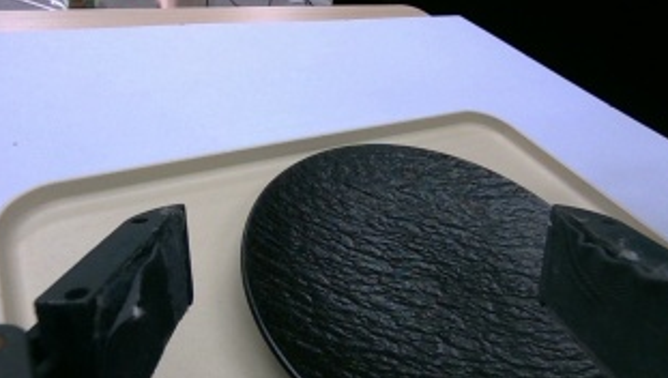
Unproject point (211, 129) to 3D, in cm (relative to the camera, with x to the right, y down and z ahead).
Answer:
(-9.0, -4.3, 34.2)

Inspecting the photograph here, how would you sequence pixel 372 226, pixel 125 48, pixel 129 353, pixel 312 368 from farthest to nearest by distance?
pixel 125 48, pixel 372 226, pixel 312 368, pixel 129 353

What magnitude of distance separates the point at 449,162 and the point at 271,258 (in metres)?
0.15

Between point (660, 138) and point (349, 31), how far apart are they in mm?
346

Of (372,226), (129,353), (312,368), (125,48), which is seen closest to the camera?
(129,353)

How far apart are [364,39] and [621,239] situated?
0.47 meters

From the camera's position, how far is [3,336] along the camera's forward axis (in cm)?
6.1

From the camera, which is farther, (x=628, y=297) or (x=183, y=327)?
(x=183, y=327)

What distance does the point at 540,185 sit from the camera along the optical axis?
35.6 centimetres

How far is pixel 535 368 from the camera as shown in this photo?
0.22m

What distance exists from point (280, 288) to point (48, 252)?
0.411ft

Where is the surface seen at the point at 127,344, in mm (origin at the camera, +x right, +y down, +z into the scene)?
(-32, 24, 72)

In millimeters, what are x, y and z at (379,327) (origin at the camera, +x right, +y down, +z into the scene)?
(21, 65, 219)

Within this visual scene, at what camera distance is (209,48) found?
0.43 meters

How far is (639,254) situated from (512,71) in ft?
1.65

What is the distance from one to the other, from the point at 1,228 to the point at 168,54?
0.23m

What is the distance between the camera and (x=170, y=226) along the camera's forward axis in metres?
0.09

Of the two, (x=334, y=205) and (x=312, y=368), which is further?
(x=334, y=205)

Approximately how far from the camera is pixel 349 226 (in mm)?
267

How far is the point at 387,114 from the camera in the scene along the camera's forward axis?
0.40 m

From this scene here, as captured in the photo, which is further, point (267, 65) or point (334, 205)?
point (267, 65)

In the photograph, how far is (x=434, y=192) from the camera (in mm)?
305

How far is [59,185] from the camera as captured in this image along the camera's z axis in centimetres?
26.1
